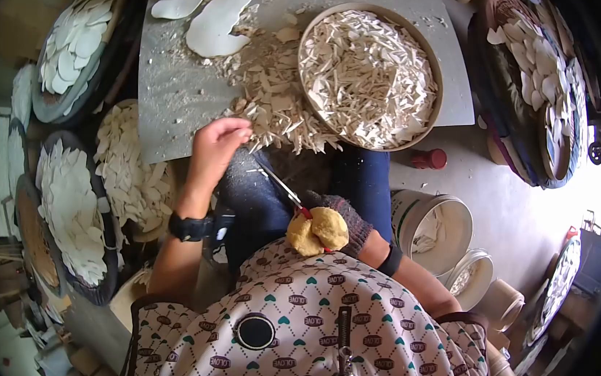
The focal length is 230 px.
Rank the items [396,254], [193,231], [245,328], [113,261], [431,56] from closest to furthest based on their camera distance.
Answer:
[245,328] < [193,231] < [396,254] < [431,56] < [113,261]

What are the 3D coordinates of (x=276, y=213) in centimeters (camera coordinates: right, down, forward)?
(-5.2, 5.4, 47.9)

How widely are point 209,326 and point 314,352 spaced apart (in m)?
0.104

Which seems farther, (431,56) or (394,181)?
(394,181)

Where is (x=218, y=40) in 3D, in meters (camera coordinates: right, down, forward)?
(-0.165, -0.307, 0.372)

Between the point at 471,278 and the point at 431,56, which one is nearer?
the point at 431,56

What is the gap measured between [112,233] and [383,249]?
1.010 m

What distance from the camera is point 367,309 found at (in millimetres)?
197

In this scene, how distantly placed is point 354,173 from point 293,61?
0.261m

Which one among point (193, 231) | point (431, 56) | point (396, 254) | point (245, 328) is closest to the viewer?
point (245, 328)

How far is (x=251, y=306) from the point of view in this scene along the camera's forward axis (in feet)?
0.632

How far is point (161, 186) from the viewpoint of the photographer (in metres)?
0.706

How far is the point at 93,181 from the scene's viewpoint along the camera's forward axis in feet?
2.130

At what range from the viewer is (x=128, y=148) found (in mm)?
657

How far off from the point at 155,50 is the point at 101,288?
46.10 inches

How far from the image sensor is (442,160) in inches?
30.12

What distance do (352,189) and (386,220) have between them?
10.5 centimetres

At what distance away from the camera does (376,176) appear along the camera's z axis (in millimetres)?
454

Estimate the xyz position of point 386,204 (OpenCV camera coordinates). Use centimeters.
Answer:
(18.9, 3.7, 46.8)

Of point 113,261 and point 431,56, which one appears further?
point 113,261

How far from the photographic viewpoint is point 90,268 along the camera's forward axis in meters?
0.713

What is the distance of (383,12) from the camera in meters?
0.338

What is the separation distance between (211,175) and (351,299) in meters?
0.234
